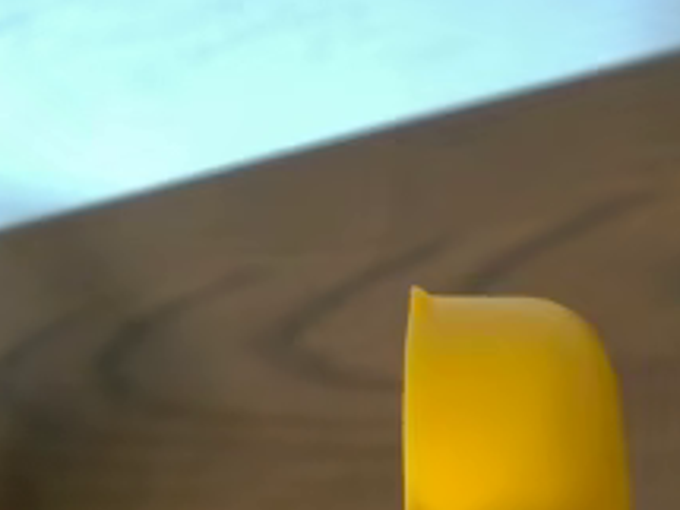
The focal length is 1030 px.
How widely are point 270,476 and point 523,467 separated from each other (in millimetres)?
367

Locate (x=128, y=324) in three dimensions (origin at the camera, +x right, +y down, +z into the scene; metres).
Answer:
(-0.111, 0.038, 0.549)

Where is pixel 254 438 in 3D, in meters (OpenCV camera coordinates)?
(-0.039, 0.086, 0.476)

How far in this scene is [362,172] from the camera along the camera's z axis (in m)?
0.51

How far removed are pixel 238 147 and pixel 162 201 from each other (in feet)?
0.21

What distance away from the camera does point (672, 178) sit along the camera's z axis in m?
0.42

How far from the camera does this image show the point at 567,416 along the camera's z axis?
11.2 cm

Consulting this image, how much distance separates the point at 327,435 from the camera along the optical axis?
0.46m

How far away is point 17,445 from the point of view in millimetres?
557

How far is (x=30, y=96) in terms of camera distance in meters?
0.50

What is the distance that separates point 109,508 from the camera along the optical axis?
50.6 centimetres

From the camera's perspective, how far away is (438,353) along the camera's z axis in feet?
0.38

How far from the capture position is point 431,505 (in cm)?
10.5

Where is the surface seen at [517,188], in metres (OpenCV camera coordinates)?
(0.079, -0.029, 0.455)

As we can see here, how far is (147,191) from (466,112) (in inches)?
7.59

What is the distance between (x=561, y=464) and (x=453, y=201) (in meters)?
0.36

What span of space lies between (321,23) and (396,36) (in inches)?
1.29
